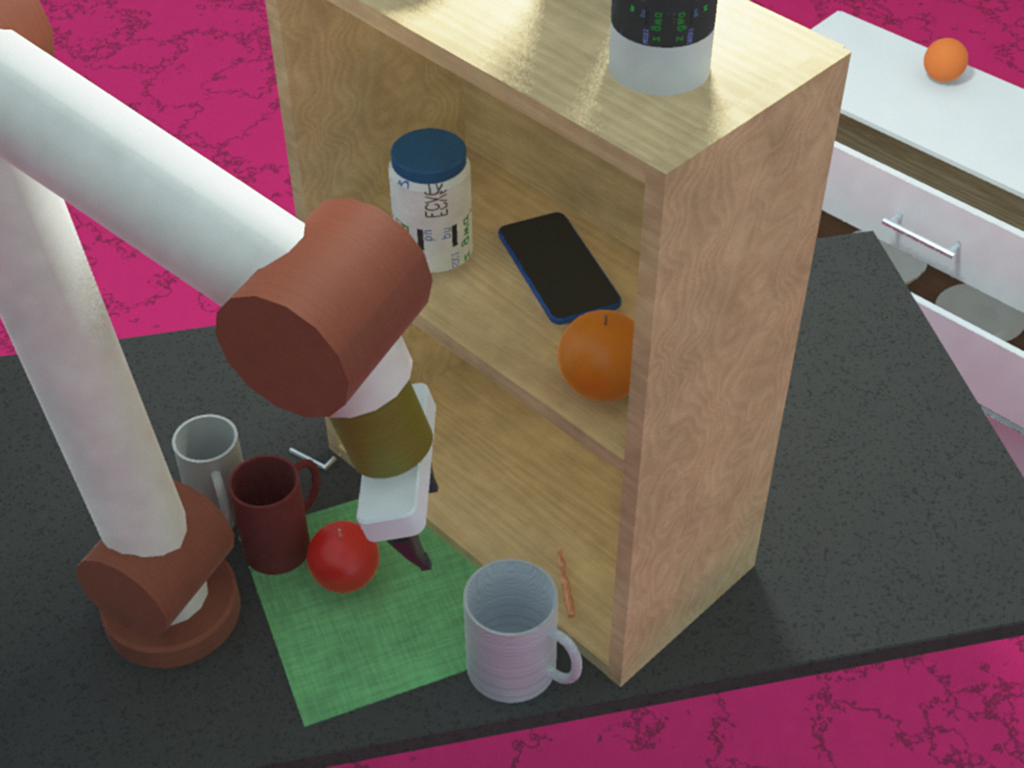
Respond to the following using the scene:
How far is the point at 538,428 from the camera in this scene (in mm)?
1651

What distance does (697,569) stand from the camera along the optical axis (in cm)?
141.4

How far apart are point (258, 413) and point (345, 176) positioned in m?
0.399

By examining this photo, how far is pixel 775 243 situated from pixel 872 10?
281.8 centimetres

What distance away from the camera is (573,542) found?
5.032 ft

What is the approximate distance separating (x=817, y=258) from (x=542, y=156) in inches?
23.33

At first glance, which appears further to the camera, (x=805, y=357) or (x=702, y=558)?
(x=805, y=357)

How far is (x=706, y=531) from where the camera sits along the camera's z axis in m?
1.378

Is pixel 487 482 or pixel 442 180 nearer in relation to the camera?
pixel 442 180

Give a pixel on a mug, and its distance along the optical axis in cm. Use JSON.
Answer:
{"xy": [206, 445], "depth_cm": 156.5}

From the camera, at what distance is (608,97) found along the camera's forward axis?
3.412 feet

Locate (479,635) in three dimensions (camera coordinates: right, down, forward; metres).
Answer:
(-0.031, 0.237, 1.350)

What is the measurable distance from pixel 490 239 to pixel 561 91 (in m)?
0.374

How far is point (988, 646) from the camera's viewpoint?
7.724 ft

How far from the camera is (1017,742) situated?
7.315 ft

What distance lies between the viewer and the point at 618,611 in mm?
1349

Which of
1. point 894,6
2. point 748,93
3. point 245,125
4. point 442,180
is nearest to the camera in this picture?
point 748,93

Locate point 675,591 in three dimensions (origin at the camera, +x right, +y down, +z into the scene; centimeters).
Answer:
(16.0, 20.3, 140.1)
